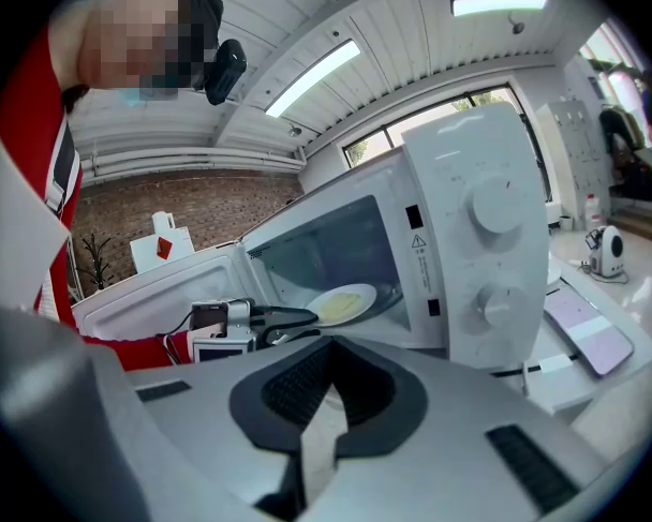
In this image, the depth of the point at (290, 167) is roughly 8.8 feet.
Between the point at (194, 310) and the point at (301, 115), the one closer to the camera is the point at (194, 310).
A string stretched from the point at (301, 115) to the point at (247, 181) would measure 4.2 feet.
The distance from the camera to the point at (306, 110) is 5.7 feet.
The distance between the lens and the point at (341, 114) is 6.6 feet.
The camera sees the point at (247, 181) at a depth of 7.2 feet.
